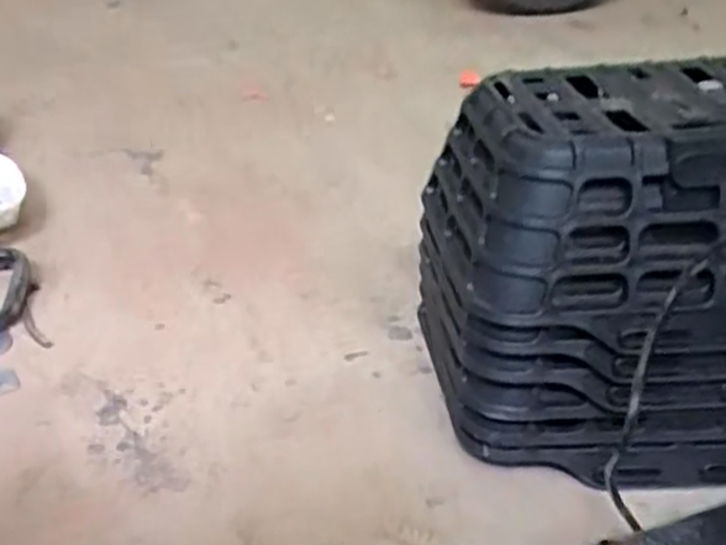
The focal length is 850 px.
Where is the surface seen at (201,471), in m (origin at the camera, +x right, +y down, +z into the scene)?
(-0.130, 0.161, 0.671)

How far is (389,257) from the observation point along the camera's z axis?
0.96 meters

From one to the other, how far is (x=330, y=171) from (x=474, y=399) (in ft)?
2.19

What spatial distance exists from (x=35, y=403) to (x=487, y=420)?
38.4 cm

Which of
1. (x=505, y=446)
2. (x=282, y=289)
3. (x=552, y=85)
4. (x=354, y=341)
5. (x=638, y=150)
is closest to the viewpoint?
(x=638, y=150)

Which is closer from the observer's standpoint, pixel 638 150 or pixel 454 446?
pixel 638 150

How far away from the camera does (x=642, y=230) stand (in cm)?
59.6

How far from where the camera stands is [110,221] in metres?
1.04

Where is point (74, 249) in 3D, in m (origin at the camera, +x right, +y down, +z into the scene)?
(-0.324, -0.027, 0.928)

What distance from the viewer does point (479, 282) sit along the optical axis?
617mm

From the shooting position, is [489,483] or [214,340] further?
[214,340]

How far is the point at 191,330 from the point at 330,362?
146 mm

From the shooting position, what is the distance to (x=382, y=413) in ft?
2.37

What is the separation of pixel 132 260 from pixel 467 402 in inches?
17.22

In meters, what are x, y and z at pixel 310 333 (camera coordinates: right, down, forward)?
(-0.051, 0.058, 0.814)

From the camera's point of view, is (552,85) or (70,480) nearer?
(70,480)

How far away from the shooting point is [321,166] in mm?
1248

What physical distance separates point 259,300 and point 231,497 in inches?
10.07

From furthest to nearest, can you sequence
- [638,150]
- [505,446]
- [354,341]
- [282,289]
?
[282,289]
[354,341]
[505,446]
[638,150]

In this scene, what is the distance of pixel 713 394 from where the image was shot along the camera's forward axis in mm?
634

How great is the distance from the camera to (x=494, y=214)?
60.3cm

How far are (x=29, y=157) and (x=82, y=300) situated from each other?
1.386 feet

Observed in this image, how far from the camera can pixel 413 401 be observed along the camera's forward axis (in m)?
0.73
